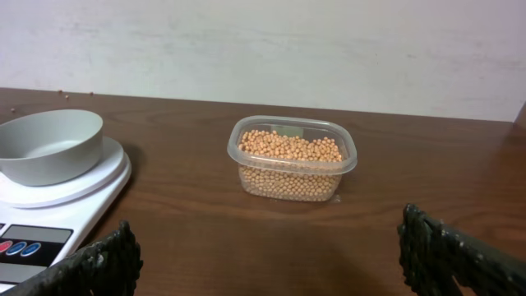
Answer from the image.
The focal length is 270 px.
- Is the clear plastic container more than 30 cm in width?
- no
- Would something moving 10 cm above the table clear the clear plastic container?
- yes
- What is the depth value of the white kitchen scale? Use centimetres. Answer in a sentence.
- In camera coordinates, the white kitchen scale has a depth of 27.1 cm.
